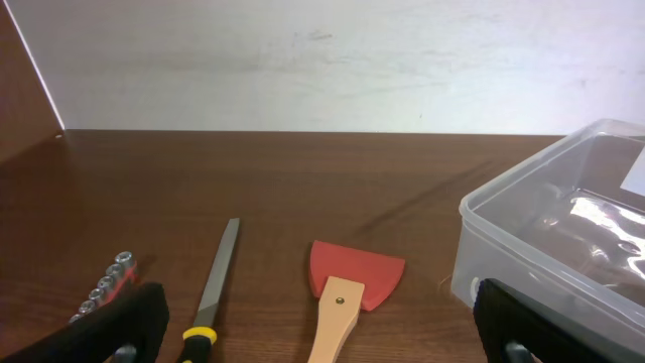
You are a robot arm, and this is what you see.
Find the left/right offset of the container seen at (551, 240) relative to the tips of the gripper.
right 25.6 cm
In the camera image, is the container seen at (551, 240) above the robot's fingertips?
yes
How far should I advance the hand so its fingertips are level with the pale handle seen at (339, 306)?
13.1 cm
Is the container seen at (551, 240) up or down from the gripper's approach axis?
down
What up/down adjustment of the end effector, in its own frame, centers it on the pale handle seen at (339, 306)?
down 14.3 cm
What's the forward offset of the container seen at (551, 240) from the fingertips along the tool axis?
22.8 cm
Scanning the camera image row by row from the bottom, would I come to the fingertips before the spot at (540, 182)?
yes
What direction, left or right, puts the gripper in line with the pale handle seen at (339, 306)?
right
